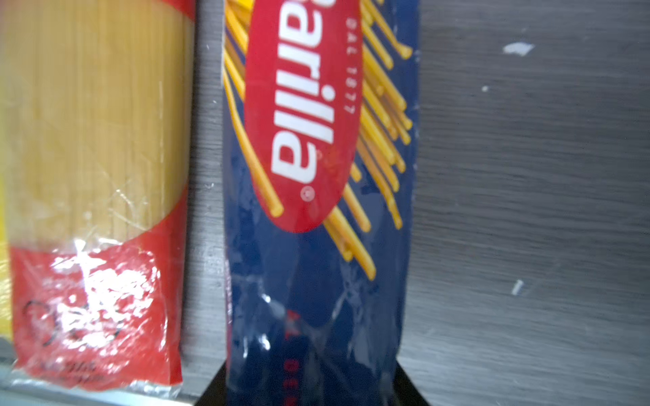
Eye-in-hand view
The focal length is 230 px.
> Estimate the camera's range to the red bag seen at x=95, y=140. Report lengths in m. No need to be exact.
approximately 0.10 m
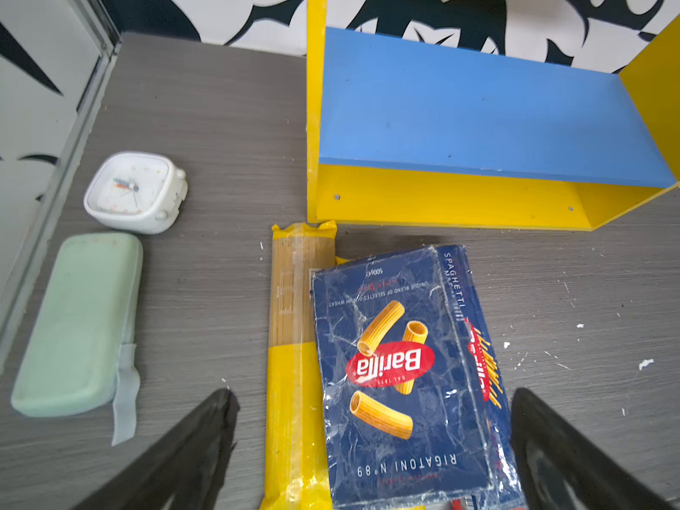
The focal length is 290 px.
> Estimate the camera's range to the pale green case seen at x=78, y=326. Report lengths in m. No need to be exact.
approximately 0.31 m
